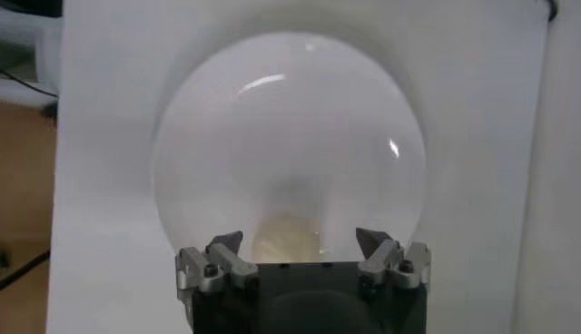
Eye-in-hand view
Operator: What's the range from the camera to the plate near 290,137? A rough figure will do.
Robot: 36 centimetres.
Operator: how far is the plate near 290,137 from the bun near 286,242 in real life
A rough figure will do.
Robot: 12 centimetres.
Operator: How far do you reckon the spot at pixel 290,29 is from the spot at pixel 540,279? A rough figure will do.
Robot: 45 centimetres.
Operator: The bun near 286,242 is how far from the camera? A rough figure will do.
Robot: 34 centimetres.
